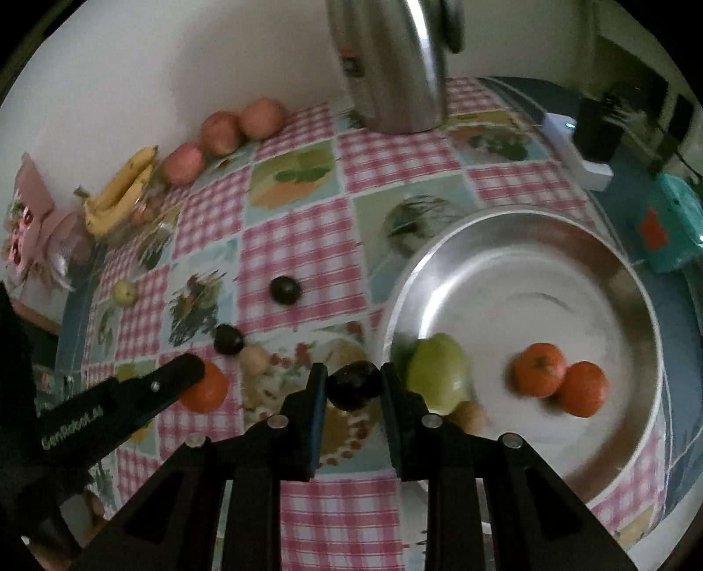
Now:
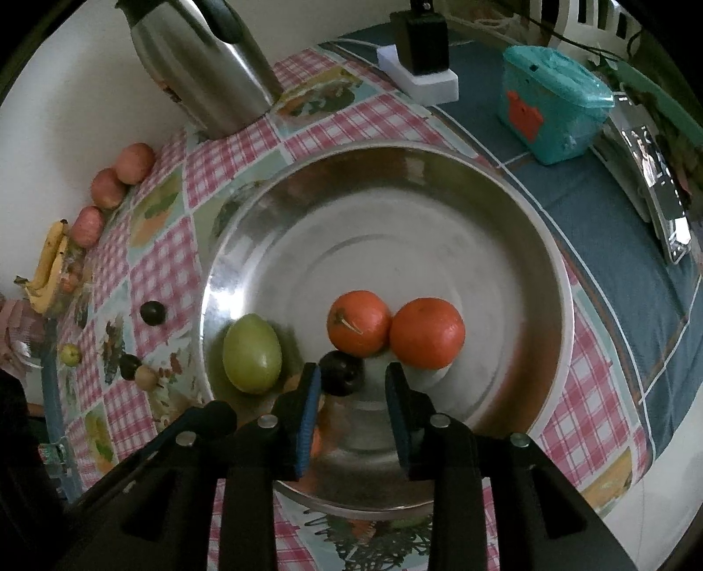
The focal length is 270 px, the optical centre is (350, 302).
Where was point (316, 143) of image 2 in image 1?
[497, 185]
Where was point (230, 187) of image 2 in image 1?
[405, 190]
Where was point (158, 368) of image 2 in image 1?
[272, 353]
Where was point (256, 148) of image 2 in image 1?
[434, 162]
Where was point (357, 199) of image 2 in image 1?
[540, 259]
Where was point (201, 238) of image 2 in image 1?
[366, 230]
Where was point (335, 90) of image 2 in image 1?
[508, 137]
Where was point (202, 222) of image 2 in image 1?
[368, 214]
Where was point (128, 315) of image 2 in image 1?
[233, 278]
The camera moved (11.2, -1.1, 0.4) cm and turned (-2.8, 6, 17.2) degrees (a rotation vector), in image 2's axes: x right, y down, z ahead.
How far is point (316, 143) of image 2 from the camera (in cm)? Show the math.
In image 1: (497, 185)
Lens distortion: too large to triangulate
Depth by eye ≈ 21.8 cm
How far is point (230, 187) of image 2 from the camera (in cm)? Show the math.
In image 1: (405, 190)
Lens distortion: too large to triangulate
Depth by eye ≈ 23.2 cm
